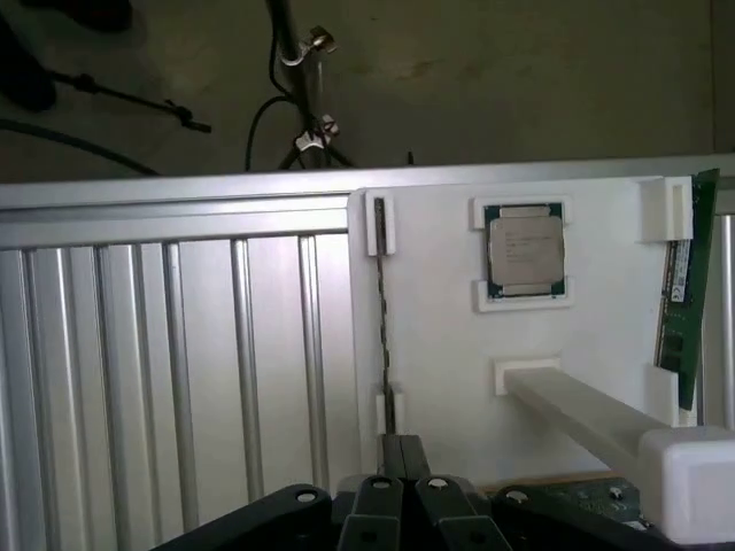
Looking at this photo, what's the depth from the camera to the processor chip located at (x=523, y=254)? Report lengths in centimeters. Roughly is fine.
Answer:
Around 25 cm.
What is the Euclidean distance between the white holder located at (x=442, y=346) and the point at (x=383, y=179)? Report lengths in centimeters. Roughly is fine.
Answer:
Looks like 10 cm.
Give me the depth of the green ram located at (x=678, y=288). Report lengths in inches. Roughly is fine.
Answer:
Roughly 10 in.
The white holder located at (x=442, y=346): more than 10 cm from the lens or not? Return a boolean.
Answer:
True
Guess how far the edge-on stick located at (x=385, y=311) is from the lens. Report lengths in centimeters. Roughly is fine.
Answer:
About 25 cm.
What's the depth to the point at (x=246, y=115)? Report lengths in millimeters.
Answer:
About 1122 mm.
